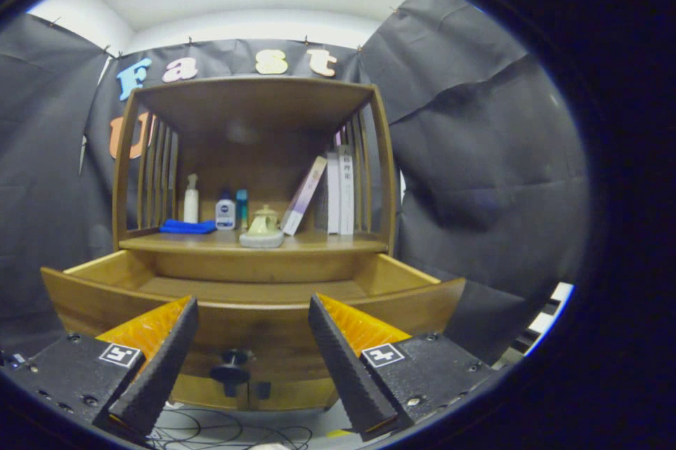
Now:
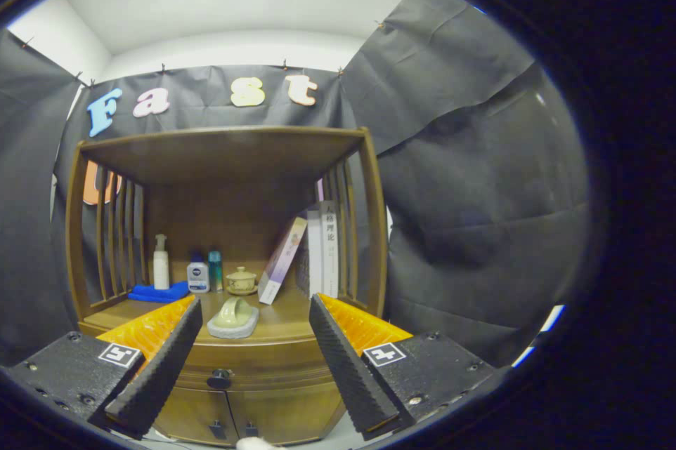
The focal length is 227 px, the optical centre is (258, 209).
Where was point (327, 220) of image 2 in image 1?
[344, 161]
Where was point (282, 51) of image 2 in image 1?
[304, 28]
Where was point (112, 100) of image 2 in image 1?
[142, 69]
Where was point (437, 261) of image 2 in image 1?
[445, 222]
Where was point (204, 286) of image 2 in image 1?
[230, 222]
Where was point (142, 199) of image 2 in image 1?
[177, 146]
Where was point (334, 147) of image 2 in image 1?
[348, 99]
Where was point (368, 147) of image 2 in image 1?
[378, 101]
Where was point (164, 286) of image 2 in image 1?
[194, 220]
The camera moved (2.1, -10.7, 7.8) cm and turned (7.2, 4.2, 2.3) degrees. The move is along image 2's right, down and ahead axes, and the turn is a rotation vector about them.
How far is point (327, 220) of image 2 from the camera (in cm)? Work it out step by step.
Same point in image 1: (344, 161)
Lens distortion: too large to triangulate
Depth by eye ≈ 48.9 cm
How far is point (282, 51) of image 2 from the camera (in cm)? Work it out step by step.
Same point in image 1: (304, 28)
Lens distortion: too large to triangulate
Depth by eye ≈ 134.1 cm
